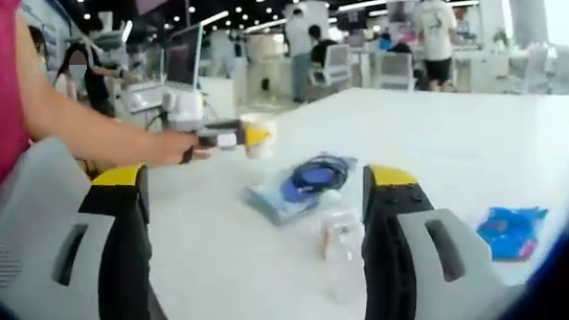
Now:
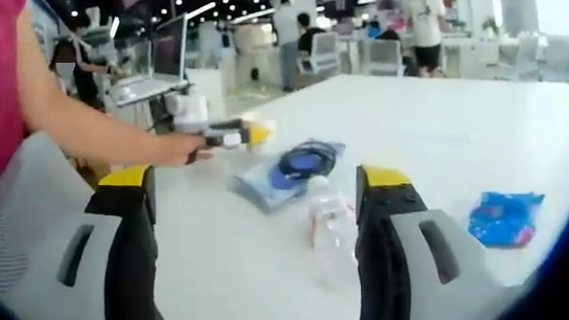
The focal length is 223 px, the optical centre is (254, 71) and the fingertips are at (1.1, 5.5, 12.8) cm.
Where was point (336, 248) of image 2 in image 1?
[348, 261]
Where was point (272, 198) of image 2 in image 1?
[284, 211]
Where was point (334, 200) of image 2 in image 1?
[347, 214]
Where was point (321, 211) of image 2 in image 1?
[333, 225]
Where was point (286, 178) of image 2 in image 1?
[298, 191]
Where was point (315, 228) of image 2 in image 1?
[327, 242]
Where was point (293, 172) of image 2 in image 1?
[305, 185]
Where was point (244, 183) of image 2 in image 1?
[256, 196]
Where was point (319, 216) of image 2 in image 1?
[331, 230]
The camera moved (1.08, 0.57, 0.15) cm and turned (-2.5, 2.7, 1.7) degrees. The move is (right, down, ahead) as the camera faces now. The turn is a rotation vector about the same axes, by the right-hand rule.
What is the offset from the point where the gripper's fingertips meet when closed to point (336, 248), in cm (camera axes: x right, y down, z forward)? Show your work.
Match in image 1: (348, 261)
Lens distortion: too large to triangulate
Depth ≈ 15.3 cm
Right of the camera ≈ 7.9 cm
Down from the camera ≈ 17.2 cm
Offset = (right, down, depth) − fingertips = (7.9, 17.2, 15.3) − (1.1, 5.5, 12.8) = (6.8, 11.7, 2.5) cm
Between the fingers? no
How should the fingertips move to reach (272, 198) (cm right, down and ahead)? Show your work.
Match in image 1: (284, 211)
Lens distortion: too large to triangulate
Depth ≈ 29.5 cm
Right of the camera ≈ 2.7 cm
Down from the camera ≈ 19.1 cm
Offset = (right, down, depth) − fingertips = (2.7, 19.1, 29.5) − (1.1, 5.5, 12.8) = (1.6, 13.6, 16.7) cm
Between the fingers? no
